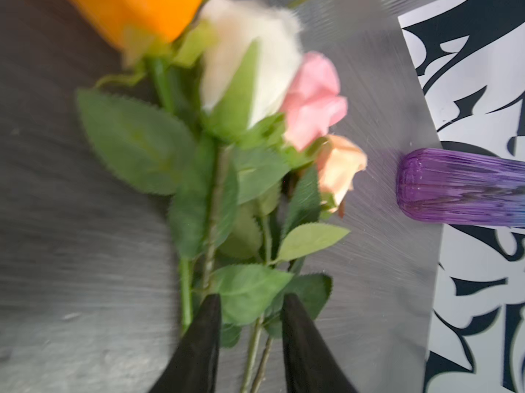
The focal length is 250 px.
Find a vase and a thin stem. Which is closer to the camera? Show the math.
Vase: at (454, 187), depth ≈ 32.8 cm
Thin stem: at (258, 379), depth ≈ 18.1 cm
Comparison: 18.1 < 32.8
Closer: thin stem
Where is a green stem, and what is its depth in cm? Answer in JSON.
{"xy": [224, 149], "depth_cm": 11.4}
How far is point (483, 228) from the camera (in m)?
0.658
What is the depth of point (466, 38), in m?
0.380
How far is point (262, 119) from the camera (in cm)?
10.9
